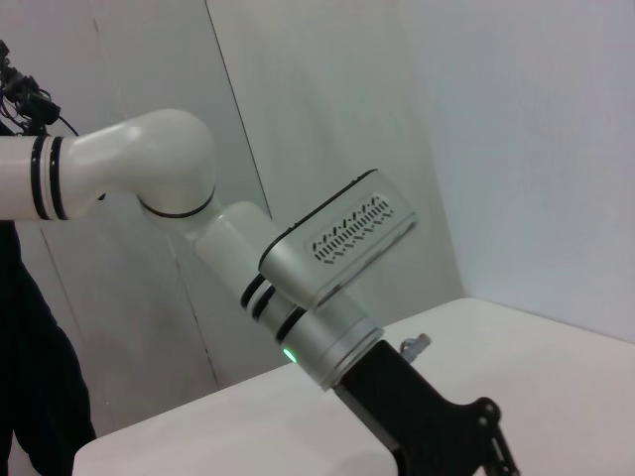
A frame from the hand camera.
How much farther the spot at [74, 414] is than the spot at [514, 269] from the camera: 2.1 feet.
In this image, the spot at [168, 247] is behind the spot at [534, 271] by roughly 3.6 feet.
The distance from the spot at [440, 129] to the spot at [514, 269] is 0.7 feet.
